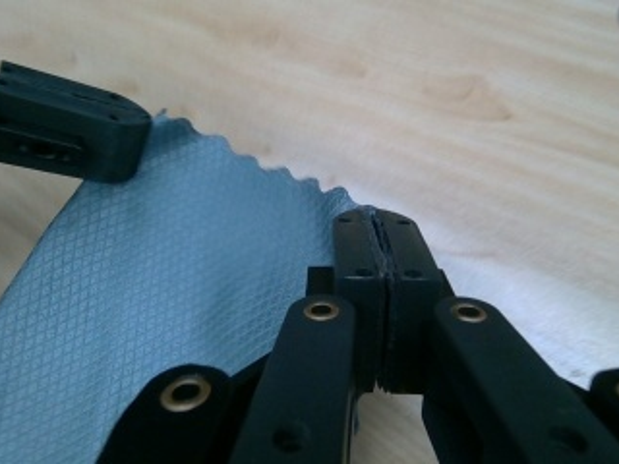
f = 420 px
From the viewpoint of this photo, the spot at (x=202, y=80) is 8.2 inches away.
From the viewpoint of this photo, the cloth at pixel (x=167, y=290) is 5.0 inches away.
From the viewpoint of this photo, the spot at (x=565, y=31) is 7.3 inches away.
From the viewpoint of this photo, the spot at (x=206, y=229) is 5.2 inches away.
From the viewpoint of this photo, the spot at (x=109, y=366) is 4.9 inches away.
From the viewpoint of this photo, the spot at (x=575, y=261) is 5.3 inches away.
